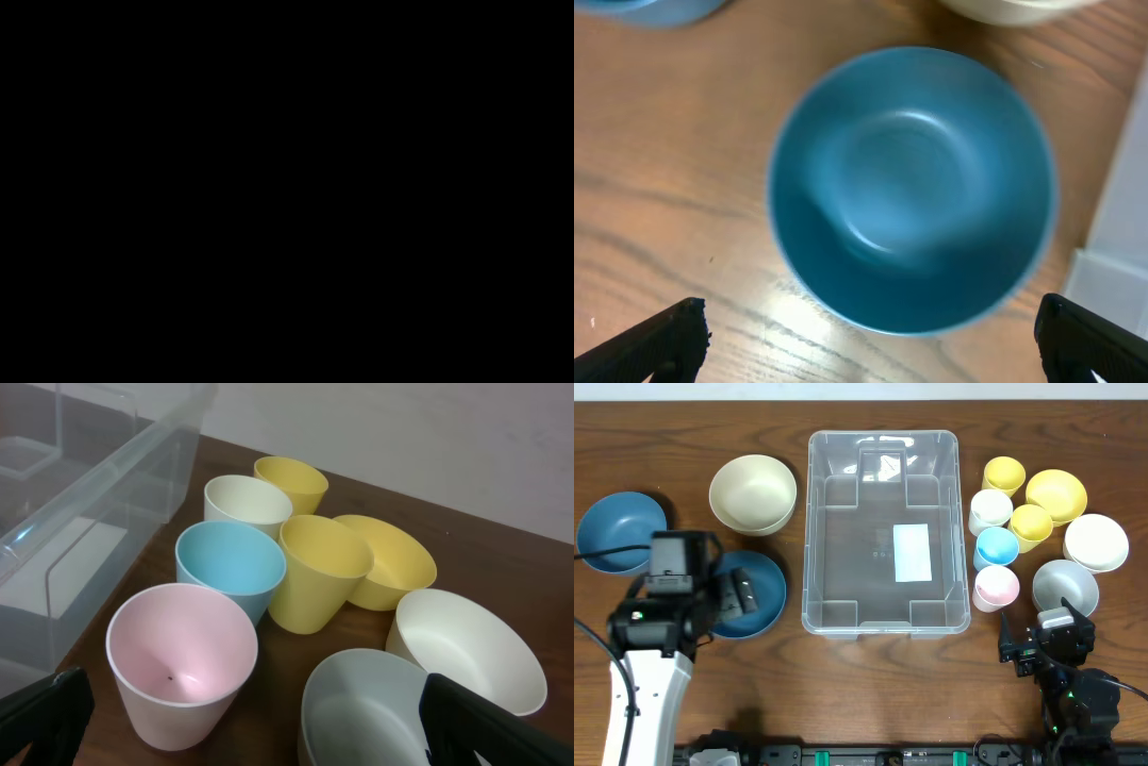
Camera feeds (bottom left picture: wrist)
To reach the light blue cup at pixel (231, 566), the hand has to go left.
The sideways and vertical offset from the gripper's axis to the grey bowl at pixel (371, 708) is nine centimetres to the right and thirteen centimetres down.
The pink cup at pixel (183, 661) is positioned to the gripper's left.
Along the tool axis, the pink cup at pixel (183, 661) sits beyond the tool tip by twelve centimetres.
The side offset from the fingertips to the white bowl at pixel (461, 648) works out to twenty centimetres to the right.
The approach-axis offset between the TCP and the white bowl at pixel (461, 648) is twenty centimetres.
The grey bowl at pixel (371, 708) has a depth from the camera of twenty-six centimetres.
